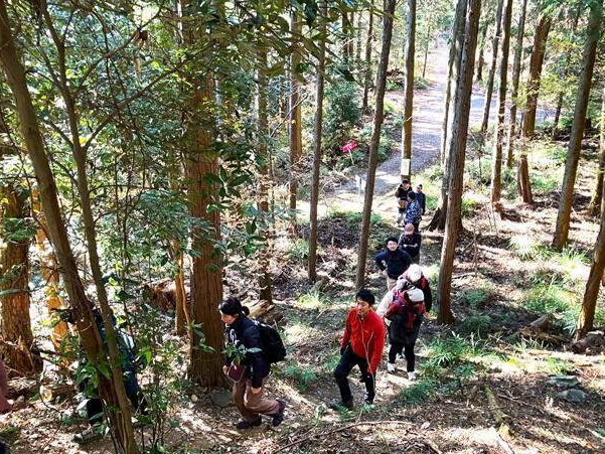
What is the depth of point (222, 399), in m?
6.824
